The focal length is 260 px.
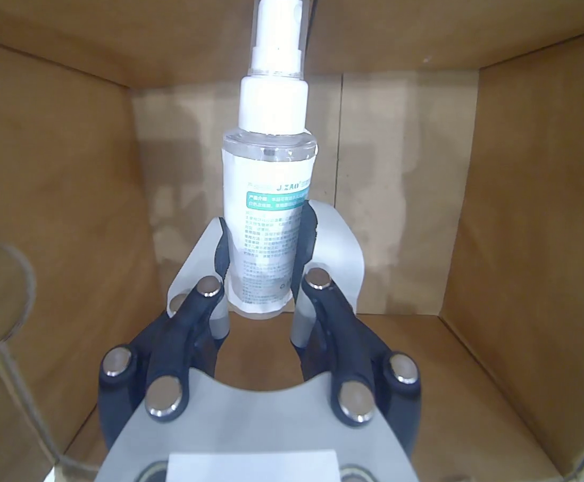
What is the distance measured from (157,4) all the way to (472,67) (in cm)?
21.4

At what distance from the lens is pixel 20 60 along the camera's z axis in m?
0.101

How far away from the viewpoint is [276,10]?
0.271ft

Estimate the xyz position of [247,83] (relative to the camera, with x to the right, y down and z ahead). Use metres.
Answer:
(-0.017, -0.060, 0.091)

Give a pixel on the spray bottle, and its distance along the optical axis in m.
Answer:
(268, 201), 0.106 m

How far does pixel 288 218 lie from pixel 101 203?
148 millimetres

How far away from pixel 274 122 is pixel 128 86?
17.2 centimetres

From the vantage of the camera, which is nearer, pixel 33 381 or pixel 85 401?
pixel 33 381

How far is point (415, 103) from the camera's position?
0.199 metres

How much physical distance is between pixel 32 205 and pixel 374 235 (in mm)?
246

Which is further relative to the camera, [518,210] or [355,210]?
[355,210]

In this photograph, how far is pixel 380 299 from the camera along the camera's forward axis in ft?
0.866

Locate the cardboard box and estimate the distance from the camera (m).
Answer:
[40, 191], 0.121 m

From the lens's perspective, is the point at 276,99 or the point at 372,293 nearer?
the point at 276,99

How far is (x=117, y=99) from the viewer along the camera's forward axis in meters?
0.177

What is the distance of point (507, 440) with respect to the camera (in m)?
0.163

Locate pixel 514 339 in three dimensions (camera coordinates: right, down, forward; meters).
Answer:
(0.152, 0.068, 0.183)

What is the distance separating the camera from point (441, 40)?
5.40 inches

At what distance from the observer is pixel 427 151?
0.214m
